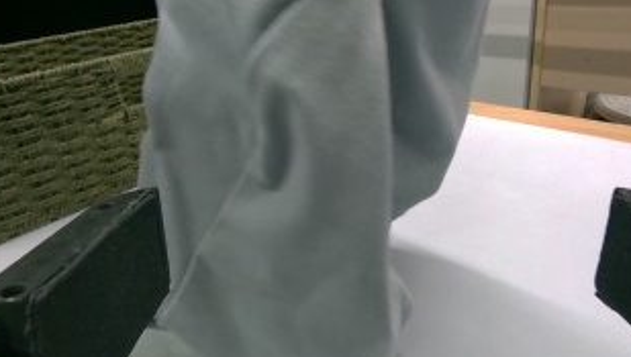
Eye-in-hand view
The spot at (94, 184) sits 40.6 centimetres from the camera.
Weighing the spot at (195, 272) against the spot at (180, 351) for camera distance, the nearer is the spot at (195, 272).
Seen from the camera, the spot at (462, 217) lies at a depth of 31.0 centimetres.
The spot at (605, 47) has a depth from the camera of 119.4 centimetres.
